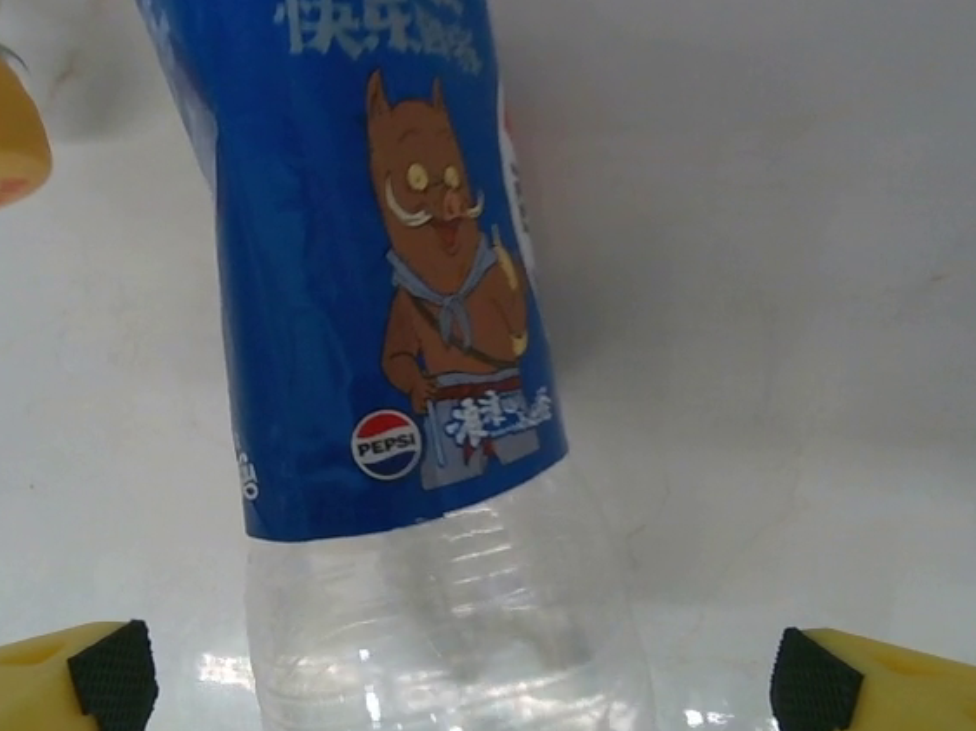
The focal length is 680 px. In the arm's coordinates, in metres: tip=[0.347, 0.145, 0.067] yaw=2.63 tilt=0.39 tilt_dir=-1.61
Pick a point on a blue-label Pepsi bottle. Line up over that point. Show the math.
Blue-label Pepsi bottle: pixel (396, 257)
Spot straight below the gripper: (506, 544)
Error right in the picture: about -0.006 m
Error up in the picture: about 0.053 m
Picture right, in the arm's axes = (cos(yaw), sin(yaw)) = (cos(2.63), sin(2.63)) = (-0.872, 0.490)
Picture up, in the arm's axes = (-sin(yaw), cos(yaw)) = (-0.490, -0.872)
Move = error right * picture right + error up * picture up = -0.006 * (-0.872, 0.490) + 0.053 * (-0.490, -0.872) = (-0.021, -0.049) m
New position = tip + move = (0.347, 0.145) + (-0.021, -0.049) = (0.326, 0.096) m
Length of the move = sqrt((-0.021)^2 + (-0.049)^2) = 0.053 m
Lined up already (within 0.02 m)? 0.053 >= 0.02, so no
